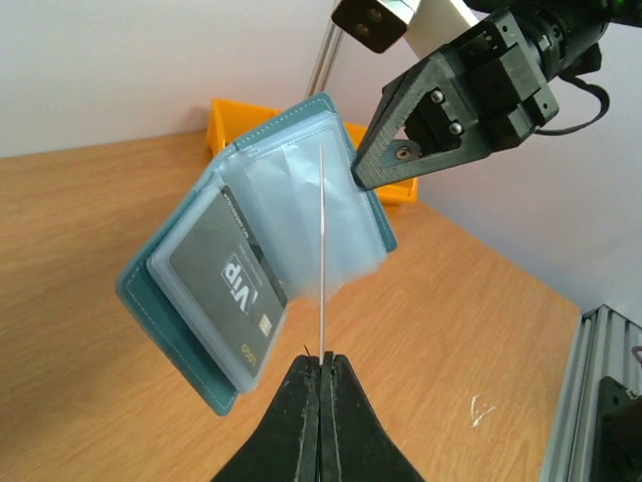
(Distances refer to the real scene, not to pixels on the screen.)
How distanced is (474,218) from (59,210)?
702mm

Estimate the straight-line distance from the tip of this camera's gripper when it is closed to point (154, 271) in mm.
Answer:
90

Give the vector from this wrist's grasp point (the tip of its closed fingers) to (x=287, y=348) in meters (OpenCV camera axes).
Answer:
(-0.033, 0.084, 0.321)

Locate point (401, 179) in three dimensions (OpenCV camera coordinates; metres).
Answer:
(0.048, -0.034, 0.224)

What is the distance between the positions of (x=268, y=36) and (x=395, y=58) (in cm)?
25.7

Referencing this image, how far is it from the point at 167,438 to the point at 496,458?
32.0cm

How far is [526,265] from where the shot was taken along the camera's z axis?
2.494 ft

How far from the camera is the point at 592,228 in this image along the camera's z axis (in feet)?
2.215

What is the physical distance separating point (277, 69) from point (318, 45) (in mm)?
121

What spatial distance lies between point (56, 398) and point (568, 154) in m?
0.771

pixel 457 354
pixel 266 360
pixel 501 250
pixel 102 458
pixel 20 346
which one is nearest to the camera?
pixel 266 360

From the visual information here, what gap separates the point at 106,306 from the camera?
384mm

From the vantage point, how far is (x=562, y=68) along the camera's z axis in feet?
0.814

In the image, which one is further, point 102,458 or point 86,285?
point 86,285

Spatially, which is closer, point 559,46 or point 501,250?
point 559,46

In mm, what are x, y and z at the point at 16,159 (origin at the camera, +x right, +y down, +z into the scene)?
(-391, -102, 505)

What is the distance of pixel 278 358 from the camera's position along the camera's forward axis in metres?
0.403

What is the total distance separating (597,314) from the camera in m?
0.699

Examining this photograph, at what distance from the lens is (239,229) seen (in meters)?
0.197

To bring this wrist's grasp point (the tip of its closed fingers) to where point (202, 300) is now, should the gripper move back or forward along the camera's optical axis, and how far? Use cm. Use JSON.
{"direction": "forward", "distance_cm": 7.4}

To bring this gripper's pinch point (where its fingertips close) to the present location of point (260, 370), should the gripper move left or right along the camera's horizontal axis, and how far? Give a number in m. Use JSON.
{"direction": "left", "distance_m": 0.030}

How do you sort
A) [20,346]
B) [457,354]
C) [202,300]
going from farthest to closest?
[457,354] → [20,346] → [202,300]

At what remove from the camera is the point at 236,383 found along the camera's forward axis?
18.2 centimetres

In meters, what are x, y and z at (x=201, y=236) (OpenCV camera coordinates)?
(-0.052, -0.001, 0.176)

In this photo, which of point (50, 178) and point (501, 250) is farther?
point (501, 250)

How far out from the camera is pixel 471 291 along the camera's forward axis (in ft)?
1.996

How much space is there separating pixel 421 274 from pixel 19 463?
1.650 ft
